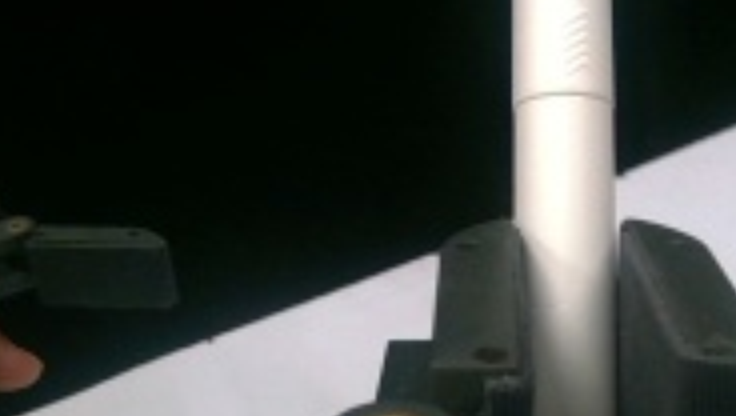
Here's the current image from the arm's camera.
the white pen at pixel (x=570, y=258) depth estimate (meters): 0.087
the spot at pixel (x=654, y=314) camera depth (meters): 0.077
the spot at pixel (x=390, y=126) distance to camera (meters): 0.993
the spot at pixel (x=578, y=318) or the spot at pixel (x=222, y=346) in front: spot at pixel (x=578, y=318)
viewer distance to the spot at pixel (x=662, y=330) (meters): 0.074
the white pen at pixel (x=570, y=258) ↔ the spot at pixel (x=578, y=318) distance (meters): 0.006
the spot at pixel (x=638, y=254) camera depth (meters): 0.085
